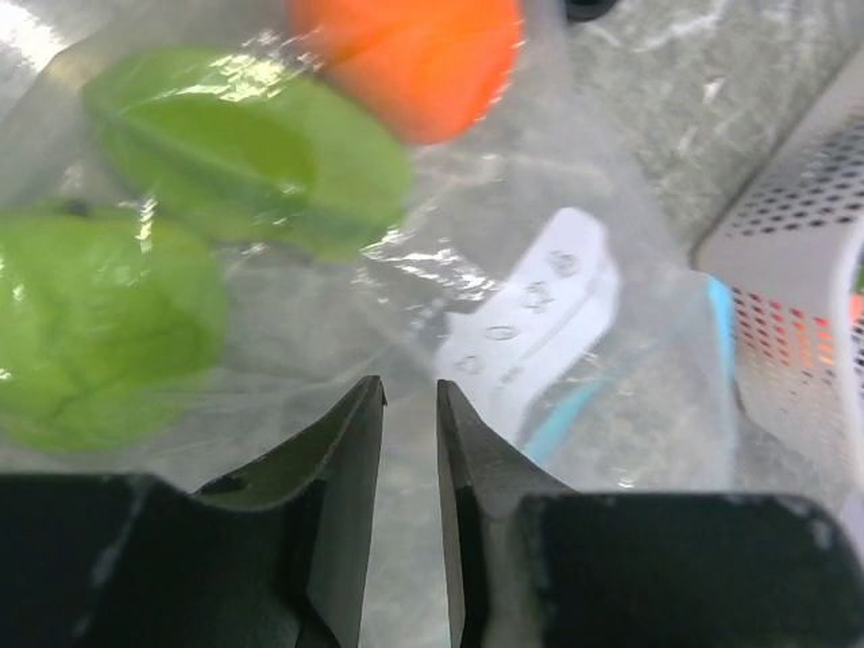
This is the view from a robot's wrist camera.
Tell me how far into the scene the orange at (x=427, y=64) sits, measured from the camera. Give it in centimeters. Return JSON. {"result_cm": 14.8}
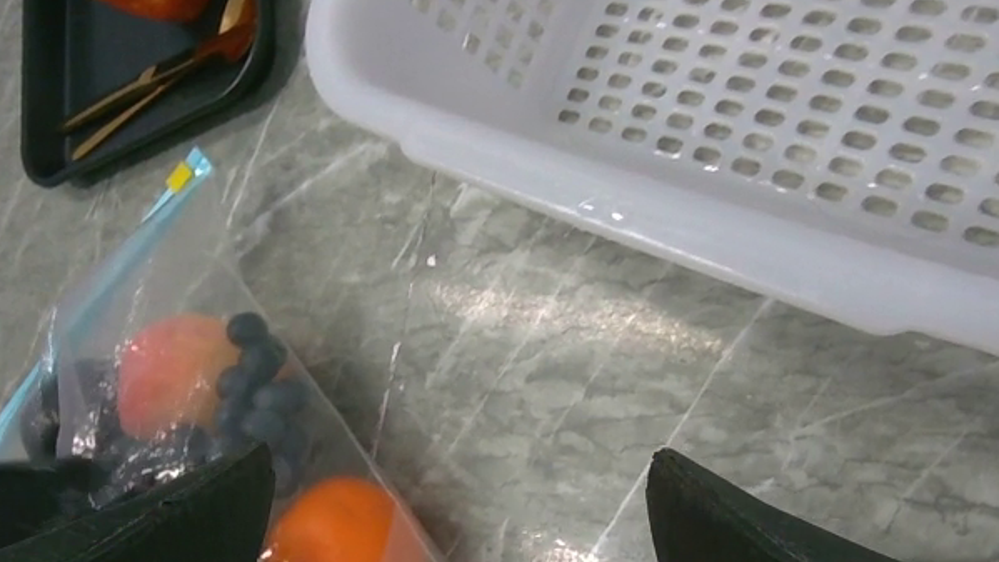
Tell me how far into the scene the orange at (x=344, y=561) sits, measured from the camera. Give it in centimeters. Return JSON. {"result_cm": 26.1}
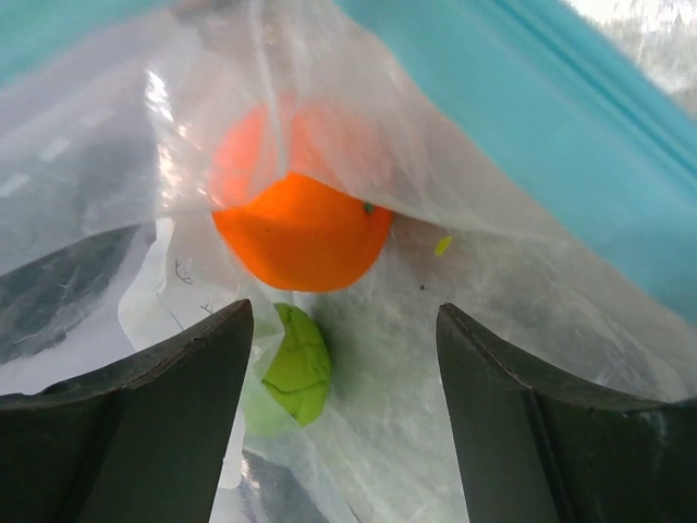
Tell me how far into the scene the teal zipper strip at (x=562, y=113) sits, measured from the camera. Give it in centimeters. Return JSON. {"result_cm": 12.3}
